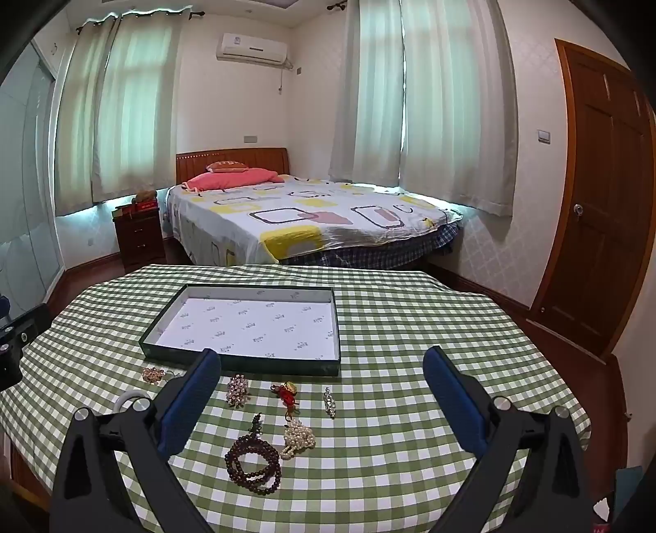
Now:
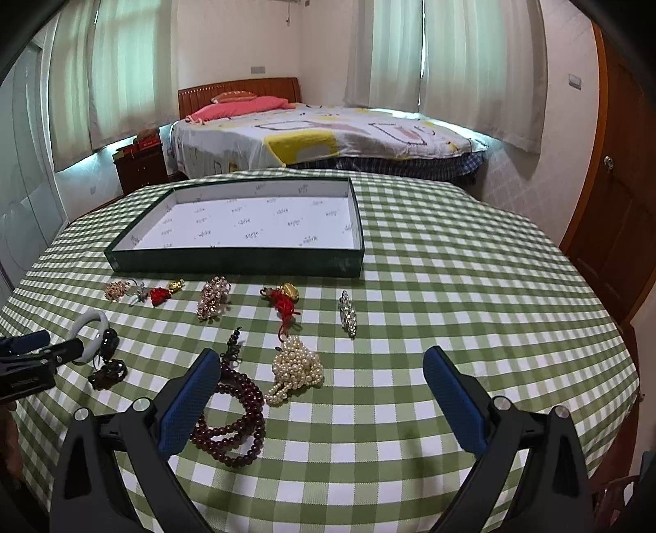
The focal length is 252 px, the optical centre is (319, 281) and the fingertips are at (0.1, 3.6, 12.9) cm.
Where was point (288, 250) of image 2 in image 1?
[286, 360]
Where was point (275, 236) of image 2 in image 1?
[276, 341]
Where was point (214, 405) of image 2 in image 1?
[247, 460]
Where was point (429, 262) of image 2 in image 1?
[390, 359]
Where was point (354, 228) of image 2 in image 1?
[334, 337]
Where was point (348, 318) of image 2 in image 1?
[330, 405]
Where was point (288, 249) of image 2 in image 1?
[286, 359]
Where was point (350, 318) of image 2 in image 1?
[331, 405]
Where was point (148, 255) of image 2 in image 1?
[178, 353]
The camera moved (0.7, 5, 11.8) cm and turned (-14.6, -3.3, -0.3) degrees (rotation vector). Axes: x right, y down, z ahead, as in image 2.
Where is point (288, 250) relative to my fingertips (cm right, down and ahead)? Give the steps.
Match in image 1: (286, 360)
Lens distortion: too large to triangulate
Depth by eye ~ 23.1 cm
Right of the camera = (x - centre x) * depth / focal length = (288 - 319) * 23.1 / 252 = -2.8 cm
Down from the camera = (y - centre y) * depth / focal length = (250 - 281) * 23.1 / 252 = -2.8 cm
From the fingertips = (right, down, depth) - fingertips = (-2.8, -2.8, 23.1) - (0.1, 3.6, 12.9) = (-2.9, -6.4, 10.2) cm
Between the fingers? no
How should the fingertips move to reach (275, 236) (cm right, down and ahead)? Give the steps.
Match in image 1: (276, 341)
Lens distortion: too large to triangulate
Depth by eye ~ 31.2 cm
Right of the camera ~ -5.6 cm
Down from the camera ~ -5.7 cm
From the fingertips = (right, down, depth) - fingertips = (-5.6, -5.7, 31.2) - (0.1, 3.6, 12.9) = (-5.7, -9.3, 18.3) cm
Between the fingers? no
